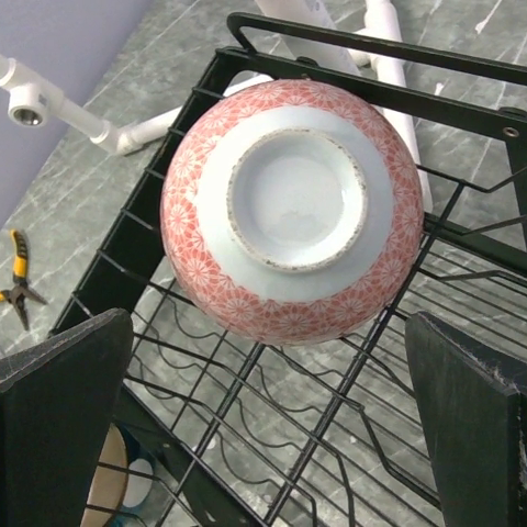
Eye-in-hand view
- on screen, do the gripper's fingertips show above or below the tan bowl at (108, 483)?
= above
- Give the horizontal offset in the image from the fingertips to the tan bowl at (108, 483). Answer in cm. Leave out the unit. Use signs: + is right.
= -14.7
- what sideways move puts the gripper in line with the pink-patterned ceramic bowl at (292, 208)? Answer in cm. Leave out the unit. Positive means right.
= 0.8
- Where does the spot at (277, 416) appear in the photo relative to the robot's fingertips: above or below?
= below
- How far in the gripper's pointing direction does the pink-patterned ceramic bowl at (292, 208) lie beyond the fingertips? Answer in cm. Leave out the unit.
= 3.4
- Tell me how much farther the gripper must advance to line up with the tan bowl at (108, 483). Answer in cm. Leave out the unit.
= 3.3
